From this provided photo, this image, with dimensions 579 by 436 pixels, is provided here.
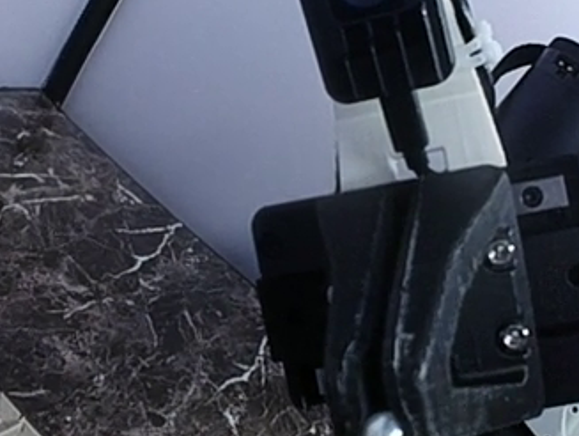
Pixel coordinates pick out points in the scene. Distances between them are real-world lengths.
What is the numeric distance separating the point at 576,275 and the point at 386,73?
2.95 inches

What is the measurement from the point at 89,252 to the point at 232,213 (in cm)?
26.2

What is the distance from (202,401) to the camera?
528 mm

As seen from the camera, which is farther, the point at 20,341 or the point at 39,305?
the point at 39,305

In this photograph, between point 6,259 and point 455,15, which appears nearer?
point 455,15

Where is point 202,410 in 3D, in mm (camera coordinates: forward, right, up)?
(518, -78, -169)

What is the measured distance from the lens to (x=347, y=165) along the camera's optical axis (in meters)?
0.178

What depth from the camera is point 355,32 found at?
15.0cm

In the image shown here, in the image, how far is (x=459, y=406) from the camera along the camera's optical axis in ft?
0.323

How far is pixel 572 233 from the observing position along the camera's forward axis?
0.150m

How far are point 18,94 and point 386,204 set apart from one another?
76.2 cm

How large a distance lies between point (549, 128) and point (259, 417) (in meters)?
0.422

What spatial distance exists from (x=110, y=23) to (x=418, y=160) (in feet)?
2.640

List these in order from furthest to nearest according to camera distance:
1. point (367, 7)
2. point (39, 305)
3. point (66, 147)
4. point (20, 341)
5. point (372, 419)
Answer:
point (66, 147), point (39, 305), point (20, 341), point (367, 7), point (372, 419)

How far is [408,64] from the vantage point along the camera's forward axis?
0.149m

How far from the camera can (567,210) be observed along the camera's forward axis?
156mm

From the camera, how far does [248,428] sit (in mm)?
533

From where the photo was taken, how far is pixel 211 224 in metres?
0.840

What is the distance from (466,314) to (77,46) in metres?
0.850

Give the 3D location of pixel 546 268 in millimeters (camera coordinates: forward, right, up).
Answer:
(152, 68, -14)

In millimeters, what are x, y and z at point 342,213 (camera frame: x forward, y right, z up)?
(141, 12, 1)

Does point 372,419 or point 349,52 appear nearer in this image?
point 372,419

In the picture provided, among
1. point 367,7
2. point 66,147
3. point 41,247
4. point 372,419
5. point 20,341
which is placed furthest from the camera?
point 66,147
